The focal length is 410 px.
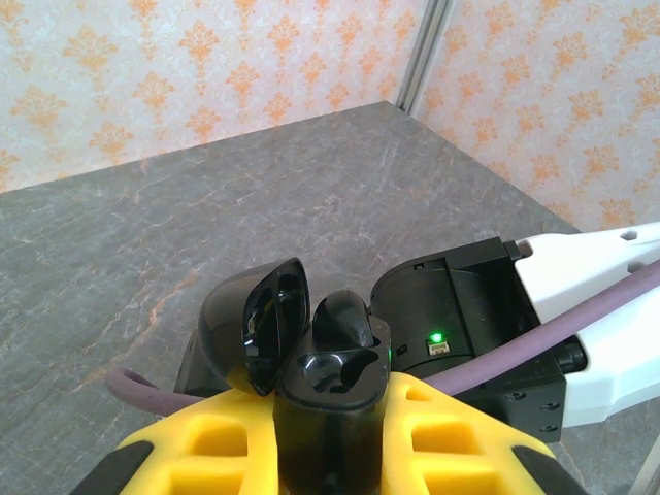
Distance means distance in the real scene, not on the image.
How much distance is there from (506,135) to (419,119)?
0.218 metres

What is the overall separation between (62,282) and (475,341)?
1.504ft

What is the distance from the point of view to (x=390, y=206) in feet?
2.111

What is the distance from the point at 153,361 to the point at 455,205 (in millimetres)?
511

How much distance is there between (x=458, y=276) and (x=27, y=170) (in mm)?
593

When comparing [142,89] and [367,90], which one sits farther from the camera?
[367,90]

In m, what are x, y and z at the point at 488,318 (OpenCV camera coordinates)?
(0.060, 0.026, 0.149)

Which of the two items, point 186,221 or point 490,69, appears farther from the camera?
point 490,69

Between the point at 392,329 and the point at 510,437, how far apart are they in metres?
0.103

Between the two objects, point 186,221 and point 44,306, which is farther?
point 186,221

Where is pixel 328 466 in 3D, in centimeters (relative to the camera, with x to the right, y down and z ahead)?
(0.1, 3.7, 6.8)

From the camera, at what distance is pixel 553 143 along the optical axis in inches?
28.74

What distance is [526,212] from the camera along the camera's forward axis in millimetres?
699

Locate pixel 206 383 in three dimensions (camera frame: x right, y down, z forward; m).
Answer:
(-0.046, 0.052, 0.157)

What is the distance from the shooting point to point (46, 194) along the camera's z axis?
1.753 ft

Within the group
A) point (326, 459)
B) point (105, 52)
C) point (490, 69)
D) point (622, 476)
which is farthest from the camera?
point (490, 69)

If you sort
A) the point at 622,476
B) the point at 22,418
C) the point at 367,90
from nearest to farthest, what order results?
the point at 22,418 → the point at 622,476 → the point at 367,90

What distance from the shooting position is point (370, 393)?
0.226ft

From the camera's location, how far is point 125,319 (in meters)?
0.429

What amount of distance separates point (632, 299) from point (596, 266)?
0.78 inches

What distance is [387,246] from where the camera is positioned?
578mm

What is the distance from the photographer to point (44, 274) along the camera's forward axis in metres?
0.448

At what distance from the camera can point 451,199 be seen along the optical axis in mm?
687
